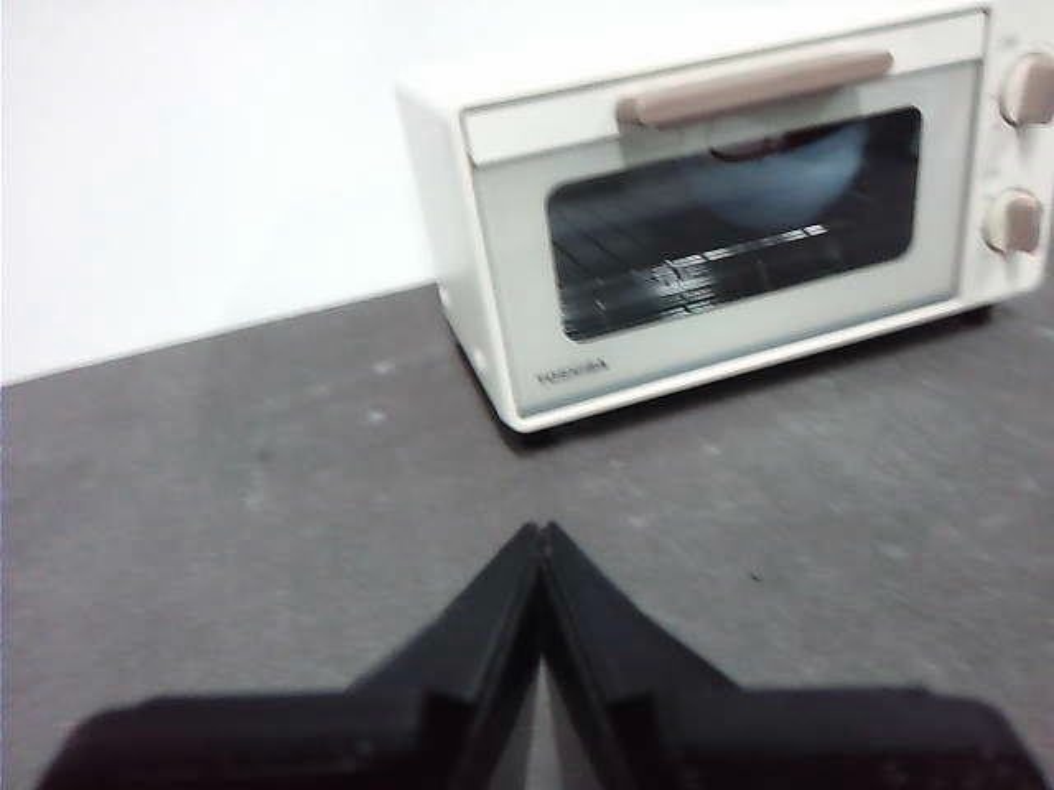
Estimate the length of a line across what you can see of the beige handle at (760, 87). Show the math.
Actual size ~ 13.4 cm
Endpoints: (617, 118), (891, 60)
Apparent size = sqrt((891 - 617)**2 + (118 - 60)**2) = 280 px
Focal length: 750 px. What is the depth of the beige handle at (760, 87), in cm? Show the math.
Depth = focal length * actual size / apparent size = 750 * 13.4 / 280 = 35.9 cm
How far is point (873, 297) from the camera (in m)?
0.45
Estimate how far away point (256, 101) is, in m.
0.63
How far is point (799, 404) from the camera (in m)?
0.45
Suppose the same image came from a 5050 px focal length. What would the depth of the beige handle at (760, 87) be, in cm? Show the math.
Depth = focal length * actual size / apparent size = 5050 * 13.4 / 280 = 241.7 cm
